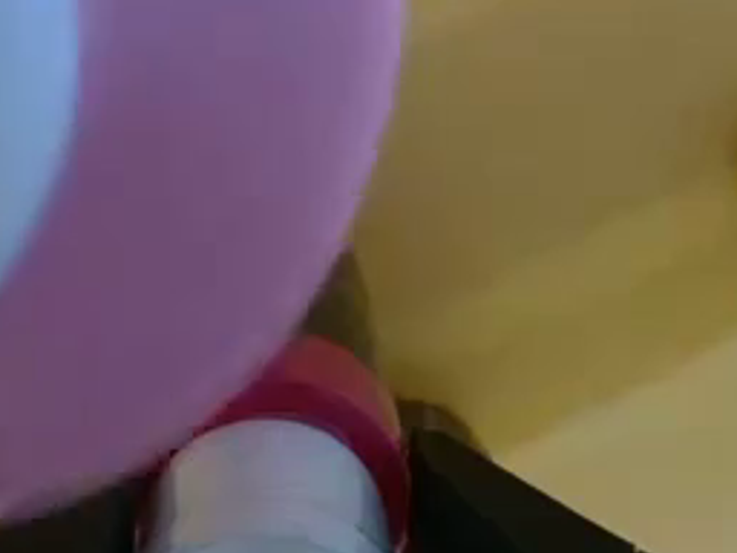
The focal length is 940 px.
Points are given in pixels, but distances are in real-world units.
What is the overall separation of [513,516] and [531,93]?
4.24 inches

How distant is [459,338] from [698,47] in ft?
0.217

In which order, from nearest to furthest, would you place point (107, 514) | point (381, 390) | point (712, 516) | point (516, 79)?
1. point (107, 514)
2. point (381, 390)
3. point (516, 79)
4. point (712, 516)

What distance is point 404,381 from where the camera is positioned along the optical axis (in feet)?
0.630

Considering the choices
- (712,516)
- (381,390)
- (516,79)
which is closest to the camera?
(381,390)

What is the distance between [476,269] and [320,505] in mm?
107

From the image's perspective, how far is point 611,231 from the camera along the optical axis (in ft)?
0.613

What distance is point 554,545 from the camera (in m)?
0.079

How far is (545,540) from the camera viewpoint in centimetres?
8.0

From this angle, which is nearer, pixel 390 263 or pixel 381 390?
pixel 381 390

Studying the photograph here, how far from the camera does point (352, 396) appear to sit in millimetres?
101

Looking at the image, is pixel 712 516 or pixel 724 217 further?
pixel 712 516

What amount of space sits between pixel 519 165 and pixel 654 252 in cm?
3.1

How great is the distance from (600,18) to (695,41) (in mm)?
17

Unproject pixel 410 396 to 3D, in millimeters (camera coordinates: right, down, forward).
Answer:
(8, 24, 193)

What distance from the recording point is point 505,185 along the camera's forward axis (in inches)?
7.16

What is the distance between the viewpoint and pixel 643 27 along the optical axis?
176mm

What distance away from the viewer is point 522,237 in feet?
0.608

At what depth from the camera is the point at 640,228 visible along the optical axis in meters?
0.188

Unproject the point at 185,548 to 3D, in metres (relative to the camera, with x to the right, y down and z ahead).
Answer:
(-0.016, 0.024, 0.080)

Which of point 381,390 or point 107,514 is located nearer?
point 107,514

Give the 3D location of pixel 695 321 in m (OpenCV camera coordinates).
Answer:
(0.061, 0.009, 0.195)

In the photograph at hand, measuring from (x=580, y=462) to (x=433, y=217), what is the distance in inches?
2.43
